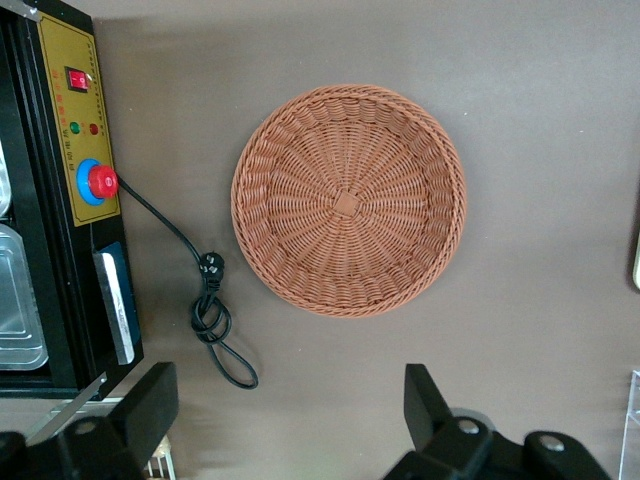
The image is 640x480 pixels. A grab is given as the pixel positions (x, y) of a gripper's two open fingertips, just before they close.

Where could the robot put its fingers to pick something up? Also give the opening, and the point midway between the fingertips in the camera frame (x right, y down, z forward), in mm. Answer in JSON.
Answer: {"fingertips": [[189, 295], [226, 294]], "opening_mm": 58, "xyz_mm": [-171, 74, 579]}

